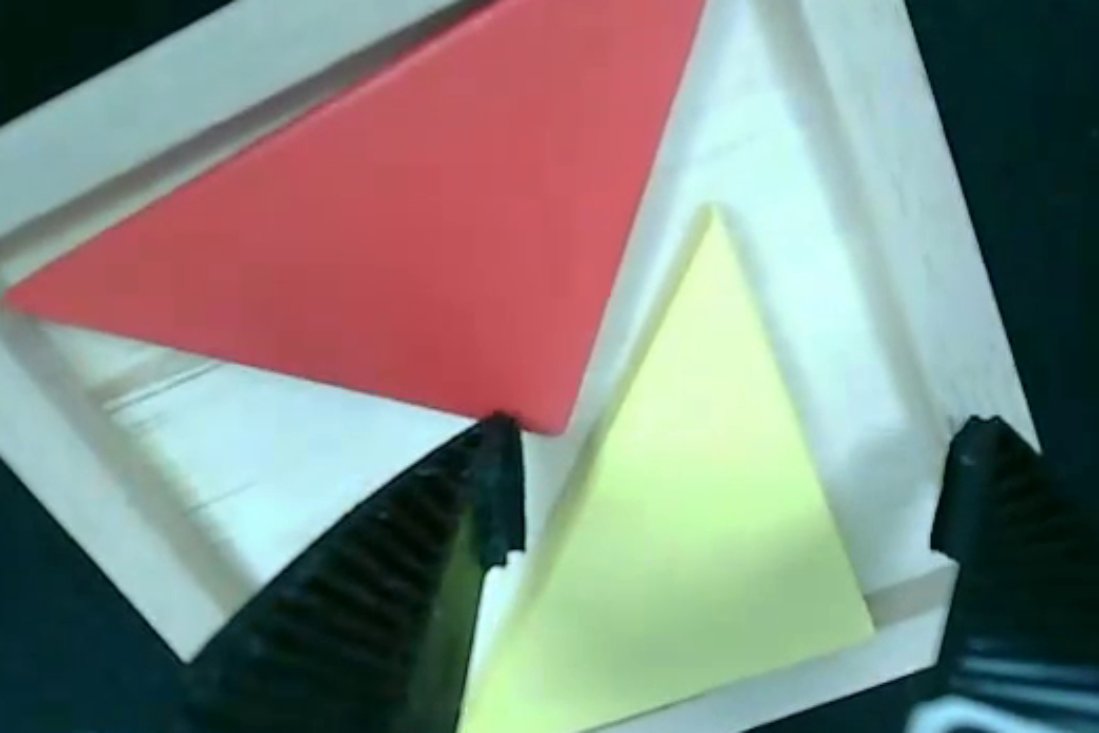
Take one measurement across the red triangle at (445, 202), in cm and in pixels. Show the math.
True size ≈ 5.1 cm
Opposite edges: (372, 79), (569, 410)
Size in the image = √((569 - 372)² + (410 - 79)²) = 385 px
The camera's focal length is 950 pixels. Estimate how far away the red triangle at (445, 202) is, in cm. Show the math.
Depth = focal length · true size / size in the image = 950 · 5.1 / 385 = 12.6 cm
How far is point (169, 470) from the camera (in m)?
0.136
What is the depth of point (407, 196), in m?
0.118
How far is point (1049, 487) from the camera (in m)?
0.110
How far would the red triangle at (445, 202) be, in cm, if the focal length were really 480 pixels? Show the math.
Depth = focal length · true size / size in the image = 480 · 5.1 / 385 = 6.4 cm
